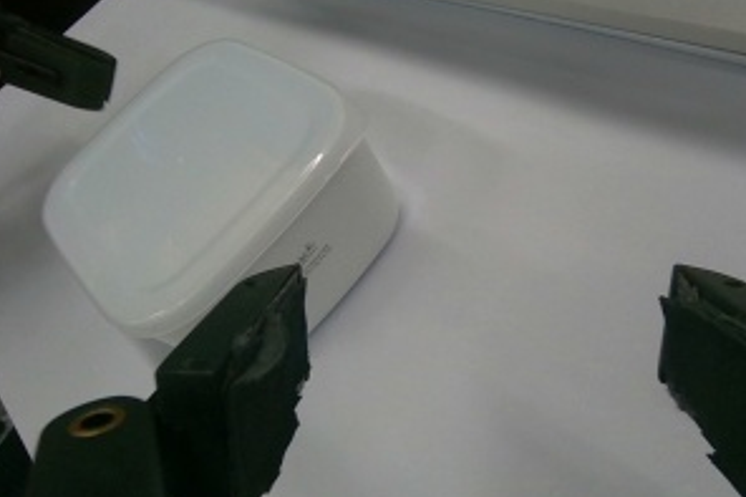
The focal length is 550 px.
the container @ <220, 182>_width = 11 cm.
the container @ <220, 182> depth estimate = 20 cm.
